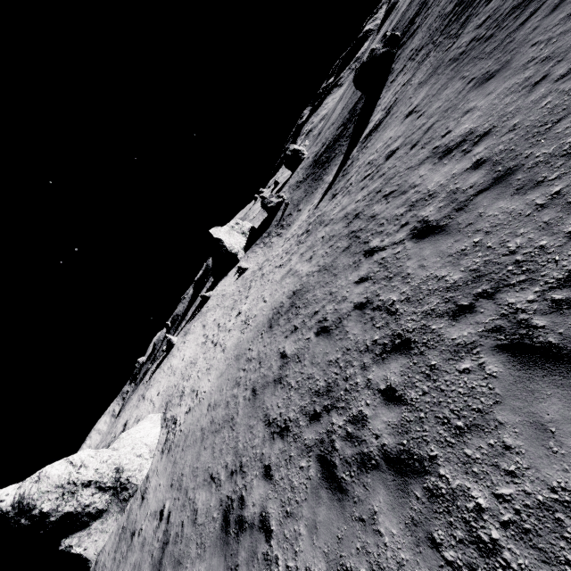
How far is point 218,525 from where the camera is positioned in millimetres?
7871

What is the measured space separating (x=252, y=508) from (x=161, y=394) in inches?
873

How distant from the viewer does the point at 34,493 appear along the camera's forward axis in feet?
44.7

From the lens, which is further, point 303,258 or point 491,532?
point 303,258

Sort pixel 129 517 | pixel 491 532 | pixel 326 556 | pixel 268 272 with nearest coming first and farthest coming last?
pixel 491 532, pixel 326 556, pixel 129 517, pixel 268 272

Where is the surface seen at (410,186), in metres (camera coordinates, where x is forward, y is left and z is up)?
(9.45, -4.15, 3.26)

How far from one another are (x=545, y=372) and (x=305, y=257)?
1390 centimetres

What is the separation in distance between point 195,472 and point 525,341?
1190 centimetres

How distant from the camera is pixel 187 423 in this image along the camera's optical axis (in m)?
15.8

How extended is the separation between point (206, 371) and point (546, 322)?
19185 millimetres

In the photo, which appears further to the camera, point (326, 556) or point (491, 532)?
point (326, 556)

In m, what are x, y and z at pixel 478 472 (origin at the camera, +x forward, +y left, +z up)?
(3.52, -2.38, -2.30)

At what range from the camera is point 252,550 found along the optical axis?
6.17 m

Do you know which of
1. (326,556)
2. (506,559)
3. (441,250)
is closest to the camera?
(506,559)

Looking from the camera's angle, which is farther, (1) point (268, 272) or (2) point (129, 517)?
(1) point (268, 272)

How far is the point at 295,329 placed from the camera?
11141 millimetres

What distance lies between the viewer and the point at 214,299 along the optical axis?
4266 centimetres

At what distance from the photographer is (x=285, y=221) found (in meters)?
44.5

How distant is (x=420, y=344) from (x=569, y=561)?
10.2 feet

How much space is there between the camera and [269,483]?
6.98 metres

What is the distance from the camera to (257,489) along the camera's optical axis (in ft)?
23.8

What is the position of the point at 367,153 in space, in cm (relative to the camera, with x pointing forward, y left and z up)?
(1936, -554, 892)

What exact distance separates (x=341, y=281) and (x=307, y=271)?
451cm
